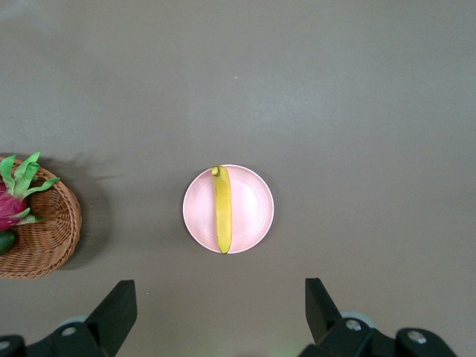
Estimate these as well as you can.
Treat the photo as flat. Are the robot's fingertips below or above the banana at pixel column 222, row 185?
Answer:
The robot's fingertips appear below the banana at pixel column 222, row 185 in the photo.
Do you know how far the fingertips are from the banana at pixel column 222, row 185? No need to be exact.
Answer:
It measures 419 mm.
